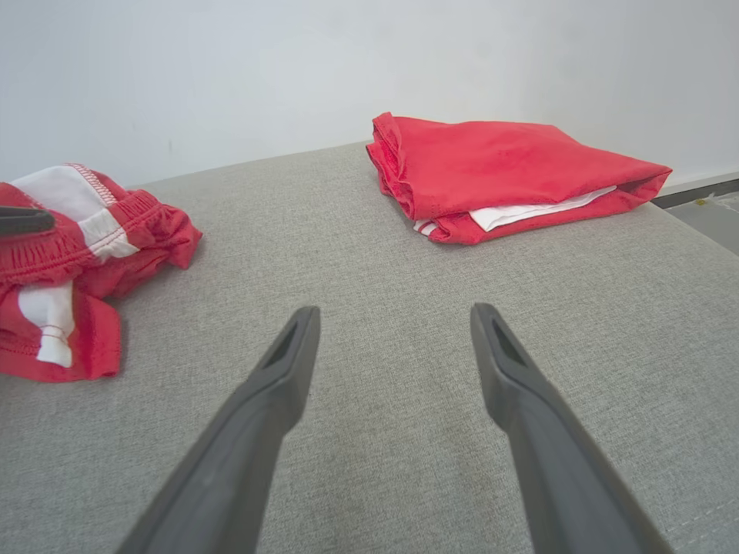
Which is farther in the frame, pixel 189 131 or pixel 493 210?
pixel 189 131

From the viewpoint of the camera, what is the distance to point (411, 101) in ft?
2.10

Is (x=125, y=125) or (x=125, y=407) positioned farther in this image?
(x=125, y=125)

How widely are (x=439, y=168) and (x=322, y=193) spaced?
4.41 inches

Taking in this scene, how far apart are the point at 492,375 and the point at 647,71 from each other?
87.2cm

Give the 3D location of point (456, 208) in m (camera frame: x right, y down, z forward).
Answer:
(0.060, -0.047, 0.259)

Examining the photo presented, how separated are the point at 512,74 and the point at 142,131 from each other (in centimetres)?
59.0

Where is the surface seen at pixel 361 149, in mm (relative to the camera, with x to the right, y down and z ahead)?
(-8, -148, 455)

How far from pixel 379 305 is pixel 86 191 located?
0.17 metres

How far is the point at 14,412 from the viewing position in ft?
0.67

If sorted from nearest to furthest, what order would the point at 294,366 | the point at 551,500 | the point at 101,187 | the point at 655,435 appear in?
1. the point at 551,500
2. the point at 294,366
3. the point at 655,435
4. the point at 101,187

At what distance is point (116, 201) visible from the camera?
23.4 centimetres

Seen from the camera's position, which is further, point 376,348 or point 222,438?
point 376,348

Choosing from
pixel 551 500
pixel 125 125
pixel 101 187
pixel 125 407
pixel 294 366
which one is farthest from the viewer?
pixel 125 125

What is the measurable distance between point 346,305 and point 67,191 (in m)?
0.16

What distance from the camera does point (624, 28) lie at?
631 mm

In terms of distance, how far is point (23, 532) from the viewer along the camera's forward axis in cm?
15.8

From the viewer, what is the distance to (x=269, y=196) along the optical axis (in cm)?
35.9

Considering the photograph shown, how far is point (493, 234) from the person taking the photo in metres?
0.26

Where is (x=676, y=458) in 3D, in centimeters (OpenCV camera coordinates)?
(13.0, 7.7, 14.0)

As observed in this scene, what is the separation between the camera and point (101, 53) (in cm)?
54.2

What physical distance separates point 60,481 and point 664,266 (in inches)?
13.81

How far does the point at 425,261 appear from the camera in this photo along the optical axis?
0.25m
